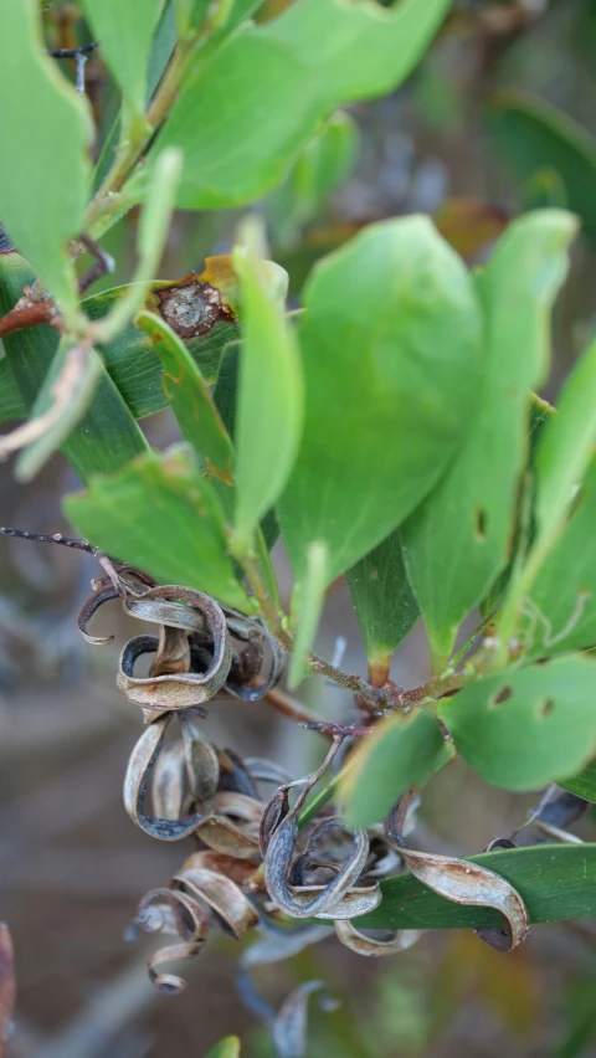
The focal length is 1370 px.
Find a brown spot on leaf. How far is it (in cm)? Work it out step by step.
Pixel: (193, 307)
Opposite edges: (159, 302), (234, 316)
Size in pixels = sqrt((234 - 159)^2 + (316 - 302)^2) = 76 px
Actual size ≈ 1.1 cm
Depth = focal length * actual size / size in pixels = 1370 * 1.1 / 76 = 19.8 cm
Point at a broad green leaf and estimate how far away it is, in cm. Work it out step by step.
Pixel: (492, 437)
Opposite edges: (436, 668), (548, 210)
Size in pixels = sqrt((548 - 436)^2 + (668 - 210)^2) = 471 px
Actual size ≈ 5.7 cm
Depth = focal length * actual size / size in pixels = 1370 * 5.7 / 471 = 16.6 cm
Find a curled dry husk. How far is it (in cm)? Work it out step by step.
Pixel: (297, 866)
Opposite edges: (279, 787), (340, 918)
Size in pixels = sqrt((340 - 279)^2 + (918 - 787)^2) = 145 px
Actual size ≈ 2.1 cm
Depth = focal length * actual size / size in pixels = 1370 * 2.1 / 145 = 19.8 cm
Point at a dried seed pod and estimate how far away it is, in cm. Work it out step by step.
Pixel: (142, 782)
Opposite edges: (143, 732), (162, 840)
Size in pixels = sqrt((162 - 143)^2 + (840 - 732)^2) = 110 px
Actual size ≈ 1.7 cm
Depth = focal length * actual size / size in pixels = 1370 * 1.7 / 110 = 21.2 cm
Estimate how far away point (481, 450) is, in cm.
16.9
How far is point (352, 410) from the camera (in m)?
0.16
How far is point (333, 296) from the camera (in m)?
0.16
